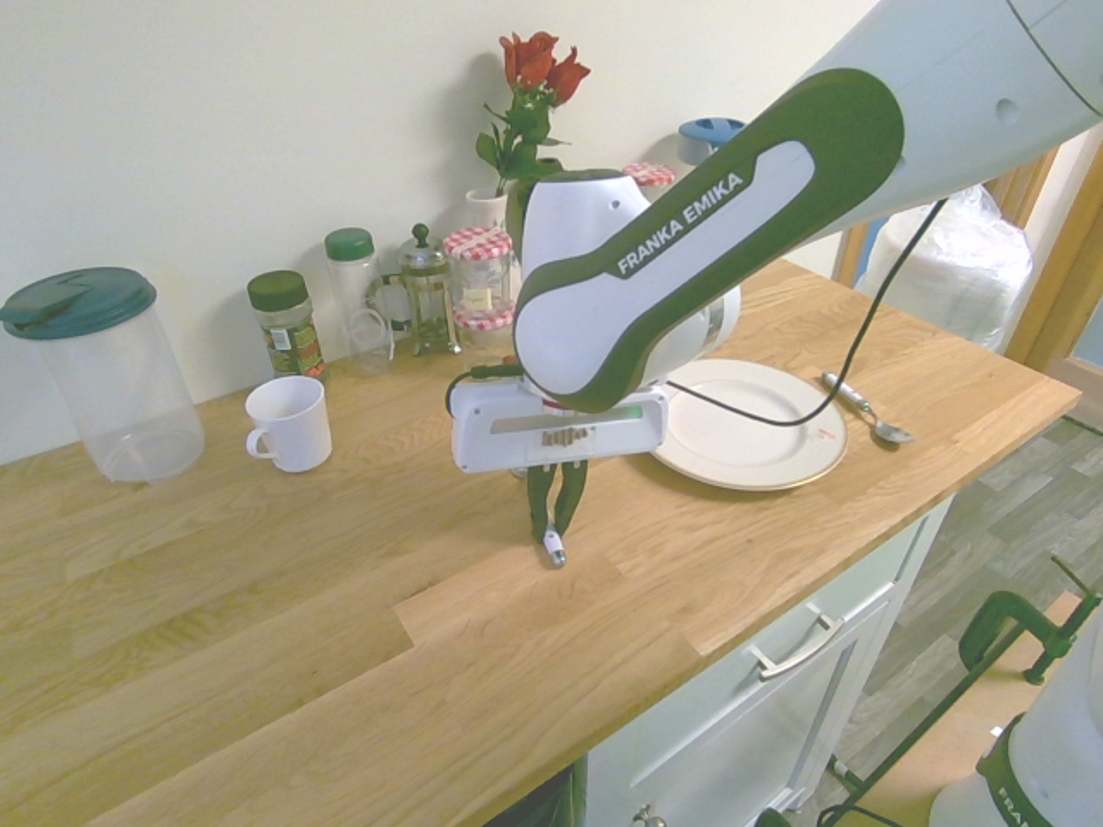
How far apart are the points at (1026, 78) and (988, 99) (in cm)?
1.4
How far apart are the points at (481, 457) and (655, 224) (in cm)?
29.5
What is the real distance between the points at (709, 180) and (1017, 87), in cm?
12.9
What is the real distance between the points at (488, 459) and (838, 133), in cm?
38.4
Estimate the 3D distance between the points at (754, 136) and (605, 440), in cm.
34.1
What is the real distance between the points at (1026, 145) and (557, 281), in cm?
23.5
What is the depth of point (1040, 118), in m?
0.289
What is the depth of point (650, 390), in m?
0.595
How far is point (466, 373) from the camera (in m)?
0.562
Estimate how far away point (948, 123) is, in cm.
29.2
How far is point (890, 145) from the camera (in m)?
0.293
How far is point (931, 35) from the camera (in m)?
0.288
